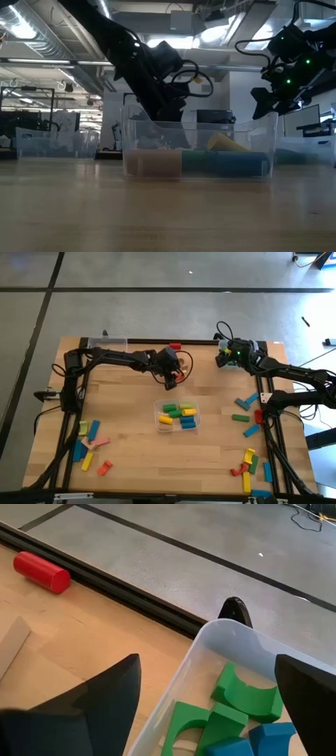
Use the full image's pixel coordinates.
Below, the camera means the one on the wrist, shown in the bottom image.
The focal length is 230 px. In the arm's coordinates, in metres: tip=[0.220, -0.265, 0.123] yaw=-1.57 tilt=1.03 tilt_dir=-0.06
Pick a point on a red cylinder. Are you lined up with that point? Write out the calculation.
Red cylinder: pixel (41, 572)
Going straight down, the gripper lands at: (185, 729)
Offset right in the image ≈ -0.176 m
Offset up in the image ≈ 0.165 m
Image right, in the arm's axes = (cos(yaw), sin(yaw)) = (cos(-1.57), sin(-1.57)) = (0.001, -1.000)
Image up, in the arm's axes = (-sin(yaw), cos(yaw)) = (1.000, 0.001)
Move = offset right × image right + offset up × image up = -0.176 × (0.001, -1.000) + 0.165 × (1.000, 0.001) = (0.165, 0.176) m
Target = tip + move = (0.220, -0.265) + (0.165, 0.176) = (0.385, -0.089) m
Length of the move = √(0.165² + 0.176²) = 0.241 m
Lined up (within 0.02 m)? 0.241 ≥ 0.02, so no
